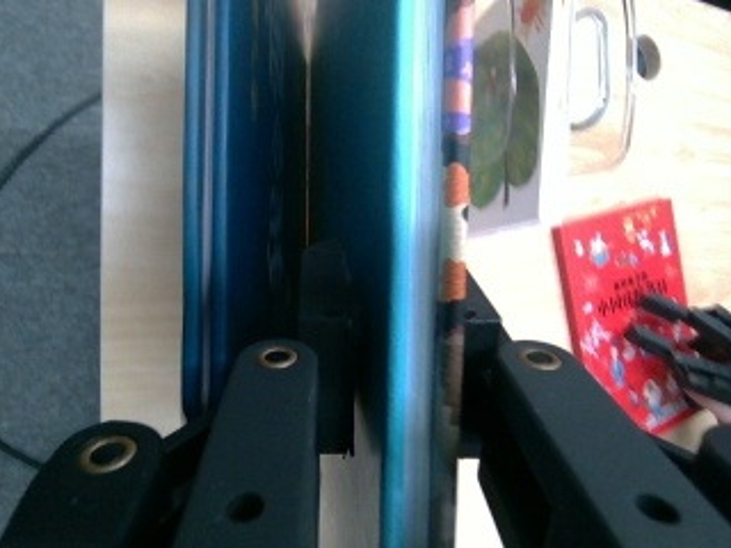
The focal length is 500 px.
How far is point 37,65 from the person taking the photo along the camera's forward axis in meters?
0.82

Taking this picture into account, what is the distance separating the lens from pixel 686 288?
1.964 ft

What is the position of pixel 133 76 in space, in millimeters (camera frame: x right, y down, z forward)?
(-155, -132, 319)

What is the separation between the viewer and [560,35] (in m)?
0.31

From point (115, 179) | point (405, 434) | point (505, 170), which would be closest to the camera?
point (405, 434)

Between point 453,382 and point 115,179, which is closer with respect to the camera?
point 453,382

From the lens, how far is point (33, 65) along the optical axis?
2.696 feet

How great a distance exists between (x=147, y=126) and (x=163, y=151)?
19 mm

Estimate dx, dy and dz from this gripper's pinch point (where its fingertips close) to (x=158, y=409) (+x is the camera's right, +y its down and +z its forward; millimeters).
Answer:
(-140, 90, 212)

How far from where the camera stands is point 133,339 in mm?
316

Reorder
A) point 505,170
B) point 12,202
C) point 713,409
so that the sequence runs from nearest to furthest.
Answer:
point 505,170 < point 713,409 < point 12,202

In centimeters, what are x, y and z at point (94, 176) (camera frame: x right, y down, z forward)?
(-49.4, -17.7, 86.5)

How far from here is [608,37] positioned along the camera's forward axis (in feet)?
1.12

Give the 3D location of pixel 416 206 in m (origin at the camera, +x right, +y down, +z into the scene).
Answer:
(0.007, -0.010, 0.071)

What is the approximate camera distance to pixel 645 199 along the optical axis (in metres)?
0.57

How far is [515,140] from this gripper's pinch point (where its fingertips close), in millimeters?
260

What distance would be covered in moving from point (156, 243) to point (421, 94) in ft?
0.96

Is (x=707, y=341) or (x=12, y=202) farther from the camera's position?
(x=12, y=202)

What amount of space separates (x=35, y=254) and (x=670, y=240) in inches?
37.15

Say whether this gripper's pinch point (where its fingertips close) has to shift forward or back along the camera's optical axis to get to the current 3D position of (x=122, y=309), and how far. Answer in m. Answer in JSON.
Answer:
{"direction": "forward", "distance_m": 0.202}

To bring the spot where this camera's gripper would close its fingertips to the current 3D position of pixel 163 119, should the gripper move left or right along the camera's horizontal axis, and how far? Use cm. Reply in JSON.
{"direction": "left", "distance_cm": 13.9}

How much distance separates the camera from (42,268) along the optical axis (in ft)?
2.70

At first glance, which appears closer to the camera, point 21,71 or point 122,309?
point 122,309

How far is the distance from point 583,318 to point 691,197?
0.780ft

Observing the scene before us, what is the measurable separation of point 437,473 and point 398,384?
0.045 feet

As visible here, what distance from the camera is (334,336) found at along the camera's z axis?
8.2 cm
